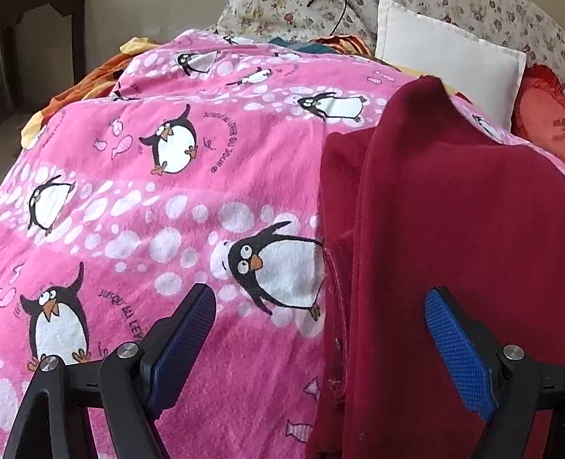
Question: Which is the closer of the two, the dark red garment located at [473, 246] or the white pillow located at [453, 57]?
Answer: The dark red garment

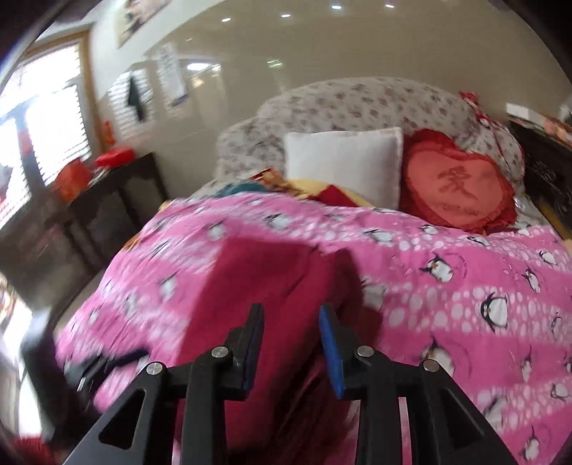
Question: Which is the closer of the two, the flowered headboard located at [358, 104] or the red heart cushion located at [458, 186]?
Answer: The red heart cushion

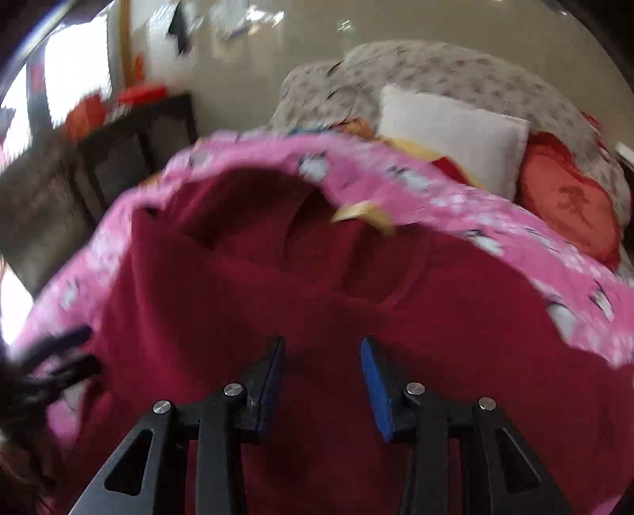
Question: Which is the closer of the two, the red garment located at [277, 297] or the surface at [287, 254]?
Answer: The red garment located at [277, 297]

